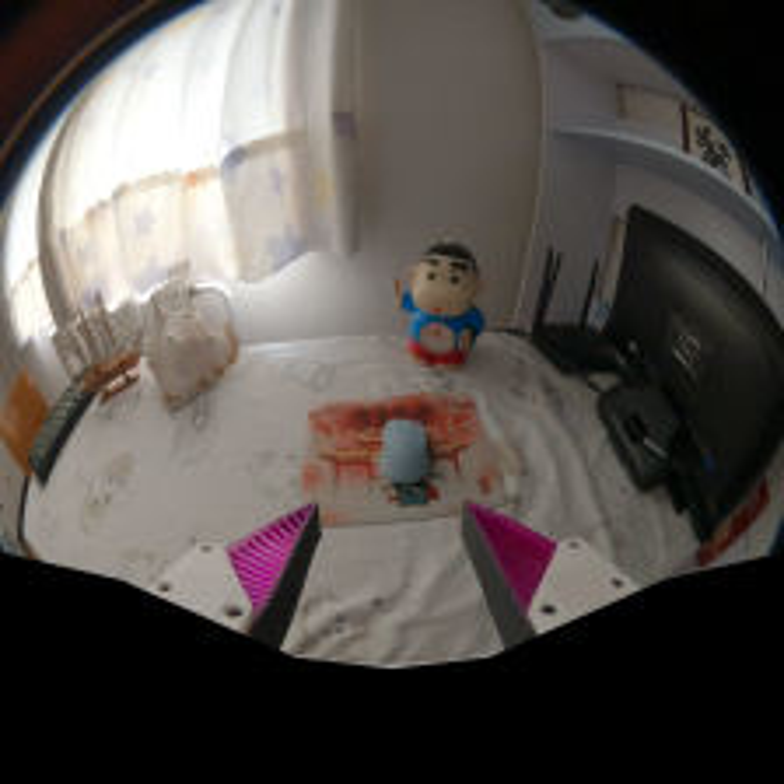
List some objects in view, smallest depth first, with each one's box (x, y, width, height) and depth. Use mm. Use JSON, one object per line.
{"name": "light blue computer mouse", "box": [378, 420, 52, 63], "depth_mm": 376}
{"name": "red mouse pad", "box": [301, 392, 207, 133], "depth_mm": 387}
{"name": "cartoon boy figurine", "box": [399, 242, 87, 126], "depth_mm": 434}
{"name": "white pitcher", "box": [147, 280, 91, 130], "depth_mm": 439}

